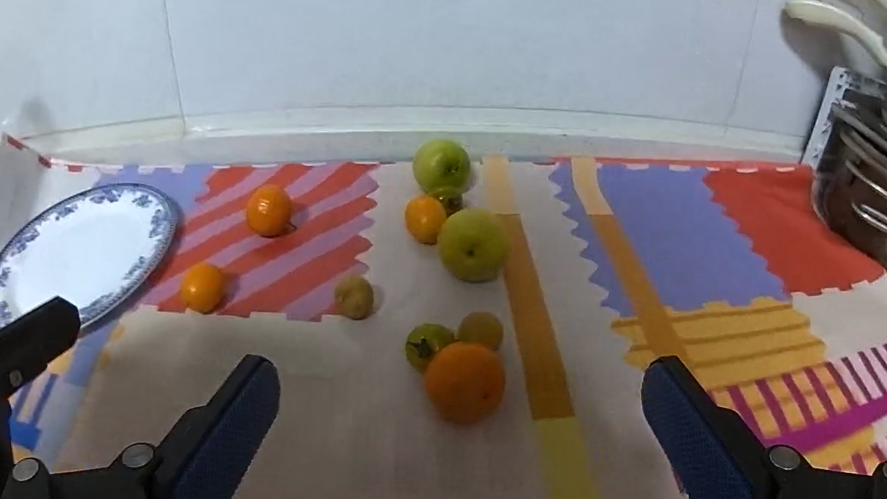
the blue-and-white plate seen at 90,250 / the small orange seen at 464,379 distance:
35.0cm
the small orange seen at 464,379 width, estimated:
4.0cm
more distant: the small orange seen at 464,379 or the blue-and-white plate seen at 90,250:
the blue-and-white plate
